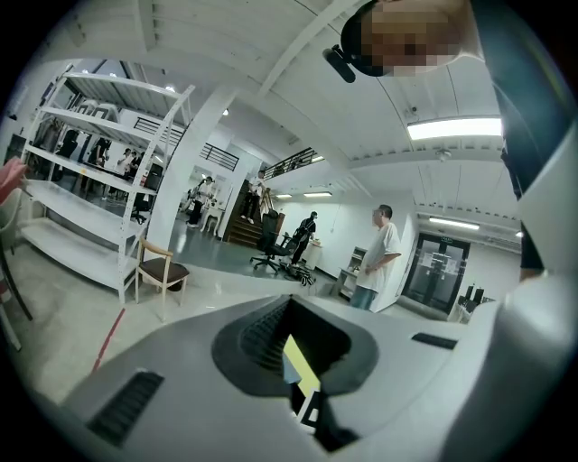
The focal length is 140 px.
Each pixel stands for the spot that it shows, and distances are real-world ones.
- Estimate the distance that separates the spot at (259, 282) and the spot at (347, 155). No need to be exact. Spell it out.
- Two hundred sixty-seven centimetres
- I want to know how far the spot at (374, 181) is from the spot at (166, 189). No need to be exact. Spell it out.
- Three hundred fifty-four centimetres
- Which is closest to the camera between the spot at (166, 189) and the spot at (347, 155)?
- The spot at (166, 189)
- Along the viewing direction, how far away is the spot at (259, 282)? No need to be exact. Spell it out.
- One hundred ninety centimetres
- Tell me which of the spot at (305, 213) and the spot at (390, 169) is more distant from the lens.
- The spot at (305, 213)
- Report the point-to-point distance between the spot at (345, 177) and the spot at (305, 213). No need to be exact. Spell it out.
- One hundred ninety-three centimetres
